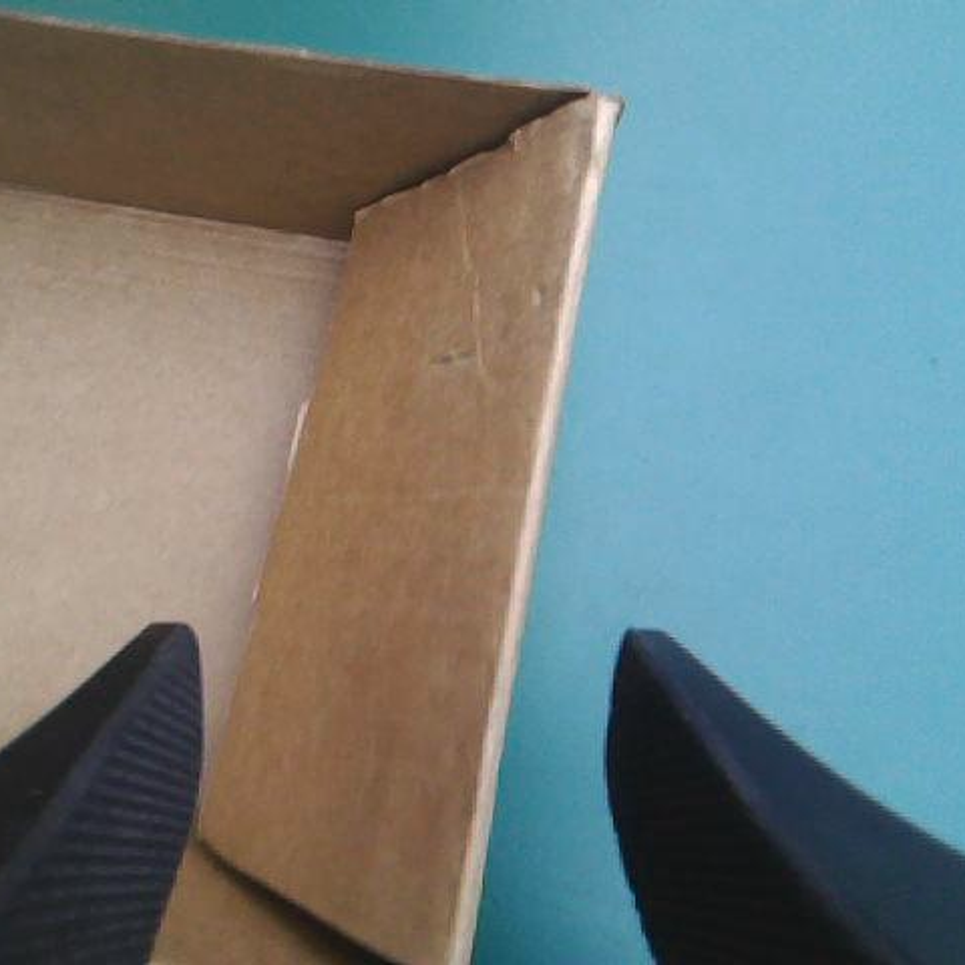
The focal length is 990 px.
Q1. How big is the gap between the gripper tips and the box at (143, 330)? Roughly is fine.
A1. 229 mm

